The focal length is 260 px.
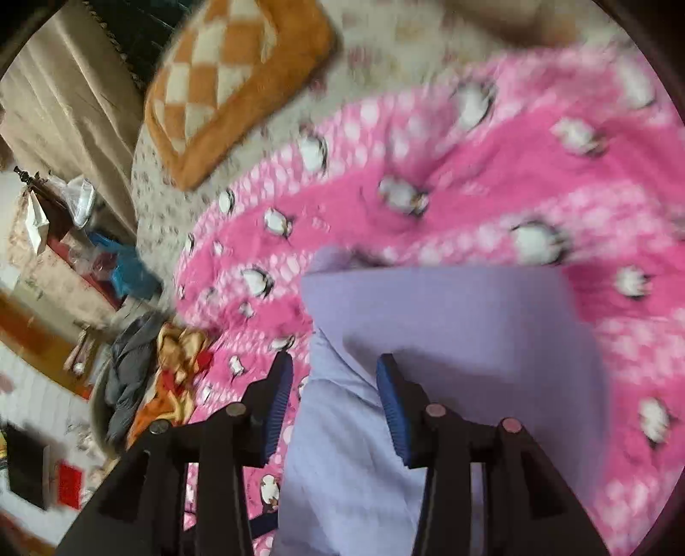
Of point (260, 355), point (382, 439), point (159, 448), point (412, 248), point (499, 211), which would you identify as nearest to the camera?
point (159, 448)

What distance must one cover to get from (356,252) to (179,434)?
0.231 meters

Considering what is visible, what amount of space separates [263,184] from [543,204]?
0.304 meters

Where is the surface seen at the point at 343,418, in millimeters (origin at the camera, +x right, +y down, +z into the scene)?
(8, 77, 146)

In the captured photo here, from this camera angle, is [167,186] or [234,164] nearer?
[234,164]

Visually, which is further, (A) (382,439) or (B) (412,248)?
(B) (412,248)

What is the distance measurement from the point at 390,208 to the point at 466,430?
183 mm

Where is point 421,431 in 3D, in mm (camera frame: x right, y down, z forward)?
(29, 44, 72)

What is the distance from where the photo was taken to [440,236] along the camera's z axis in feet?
0.686

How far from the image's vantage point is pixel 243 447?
0.065 m

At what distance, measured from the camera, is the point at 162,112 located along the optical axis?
29.6 cm

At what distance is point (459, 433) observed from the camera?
6.4 cm

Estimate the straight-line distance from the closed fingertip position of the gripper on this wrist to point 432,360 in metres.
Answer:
0.052

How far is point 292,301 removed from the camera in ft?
1.196

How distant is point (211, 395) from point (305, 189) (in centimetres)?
38.8

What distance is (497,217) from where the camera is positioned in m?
0.175

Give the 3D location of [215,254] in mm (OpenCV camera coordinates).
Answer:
(-215, -70, 449)

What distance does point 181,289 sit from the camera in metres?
0.523

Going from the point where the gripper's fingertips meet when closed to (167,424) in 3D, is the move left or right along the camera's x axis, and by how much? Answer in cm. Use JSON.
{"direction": "left", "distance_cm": 5.5}

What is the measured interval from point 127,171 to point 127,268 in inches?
16.67

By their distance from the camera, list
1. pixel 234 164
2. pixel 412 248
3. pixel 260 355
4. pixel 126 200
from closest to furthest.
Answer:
pixel 412 248 → pixel 234 164 → pixel 260 355 → pixel 126 200

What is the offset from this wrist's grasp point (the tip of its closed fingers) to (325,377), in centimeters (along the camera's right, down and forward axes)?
(-0.5, 2.2, 4.4)

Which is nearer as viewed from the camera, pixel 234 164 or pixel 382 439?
pixel 382 439

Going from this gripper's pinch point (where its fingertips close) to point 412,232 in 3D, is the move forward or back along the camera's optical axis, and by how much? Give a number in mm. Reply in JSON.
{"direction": "forward", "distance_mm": 87}

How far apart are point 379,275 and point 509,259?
120 millimetres

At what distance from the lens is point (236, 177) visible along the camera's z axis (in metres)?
0.338

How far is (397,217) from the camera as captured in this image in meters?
0.212
